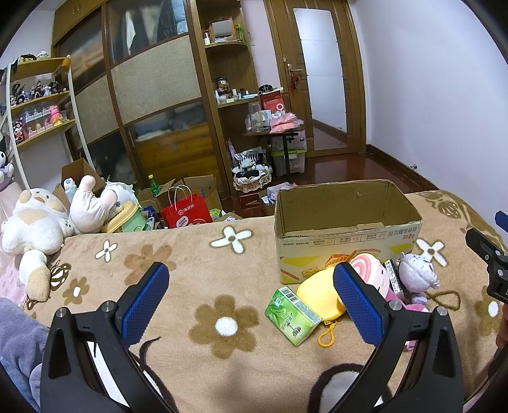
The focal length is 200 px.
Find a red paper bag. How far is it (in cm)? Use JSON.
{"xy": [189, 211], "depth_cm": 96.9}
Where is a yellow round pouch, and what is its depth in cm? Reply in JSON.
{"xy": [316, 291], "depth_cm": 25.1}
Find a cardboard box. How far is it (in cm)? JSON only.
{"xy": [325, 224], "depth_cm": 40.4}
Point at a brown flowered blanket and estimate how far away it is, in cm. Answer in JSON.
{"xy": [210, 343], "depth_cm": 24.3}
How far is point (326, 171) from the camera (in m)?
1.666
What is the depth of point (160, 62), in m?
0.926
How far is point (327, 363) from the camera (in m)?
0.186
